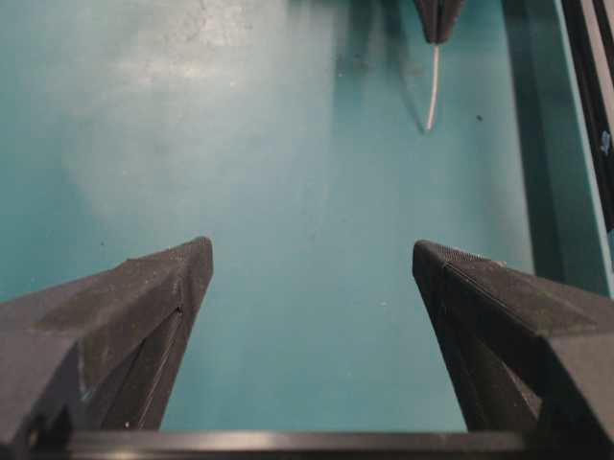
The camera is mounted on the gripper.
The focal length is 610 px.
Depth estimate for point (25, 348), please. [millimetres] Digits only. 90
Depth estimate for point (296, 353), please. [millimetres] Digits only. 250
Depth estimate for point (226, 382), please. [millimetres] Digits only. 242
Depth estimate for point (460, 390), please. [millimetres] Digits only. 134
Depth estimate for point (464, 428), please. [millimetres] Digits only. 235
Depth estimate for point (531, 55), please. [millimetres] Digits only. 347
